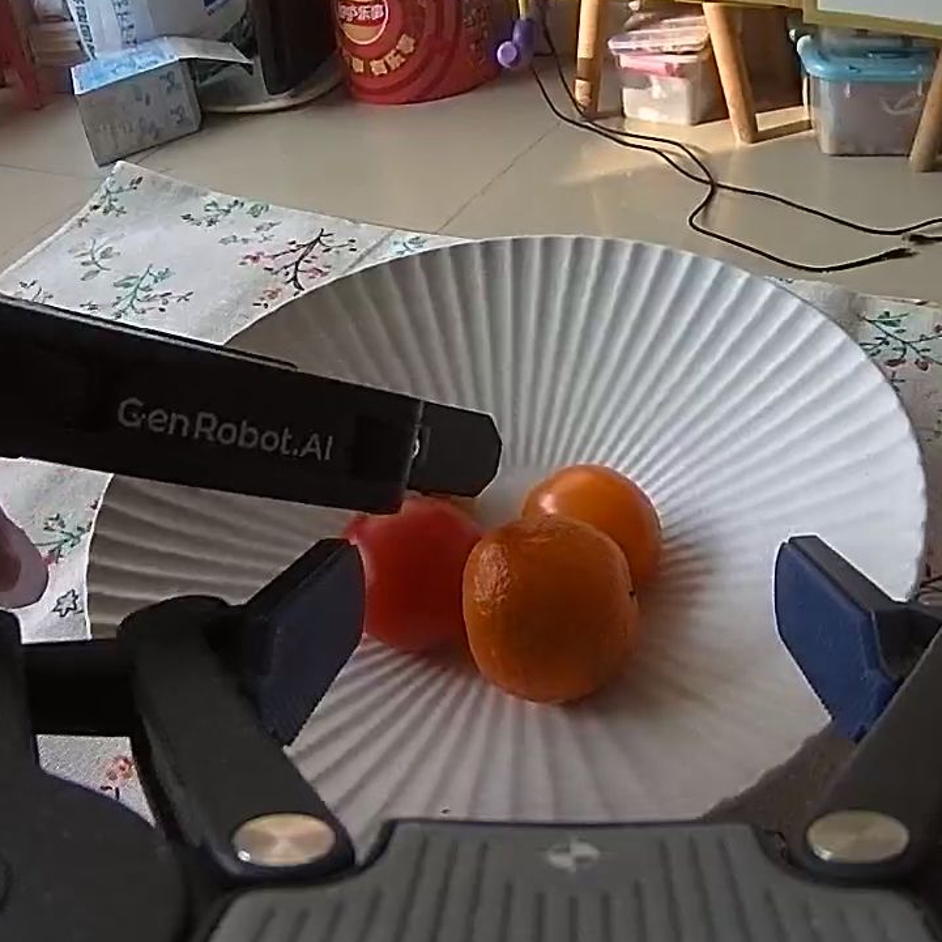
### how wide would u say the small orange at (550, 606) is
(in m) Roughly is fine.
0.04

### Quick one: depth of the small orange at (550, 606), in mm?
197

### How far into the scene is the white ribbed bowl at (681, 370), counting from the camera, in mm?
282

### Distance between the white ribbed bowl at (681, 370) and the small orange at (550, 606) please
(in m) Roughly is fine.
0.10

